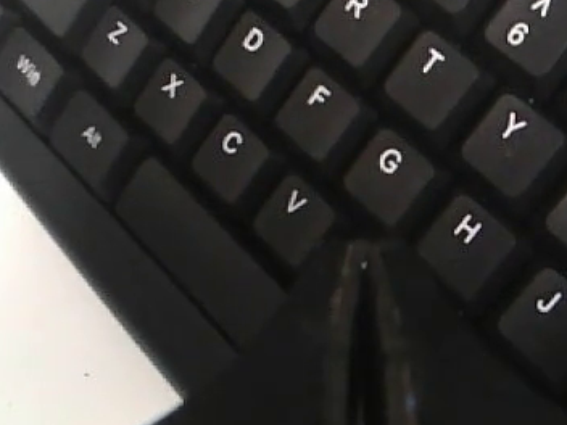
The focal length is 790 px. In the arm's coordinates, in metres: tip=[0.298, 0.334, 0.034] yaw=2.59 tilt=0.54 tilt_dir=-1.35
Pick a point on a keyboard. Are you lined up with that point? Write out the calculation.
Keyboard: at (263, 12)
Where the gripper would land: (418, 304)
Offset right in the picture ≈ -0.035 m
Offset up in the picture ≈ 0.056 m
Picture right, in the arm's axes = (cos(yaw), sin(yaw)) = (cos(2.59), sin(2.59)) = (-0.852, 0.524)
Picture up, in the arm's axes = (-sin(yaw), cos(yaw)) = (-0.524, -0.852)
Move = offset right · picture right + offset up · picture up = -0.035 · (-0.852, 0.524) + 0.056 · (-0.524, -0.852) = (0.000, -0.066) m
Target = tip + move = (0.298, 0.334) + (0.000, -0.066) = (0.298, 0.268) m
Distance to move = √(0.000² + (-0.066)²) = 0.066 m
Lined up (within 0.02 m)? 0.066 ≥ 0.02, so no
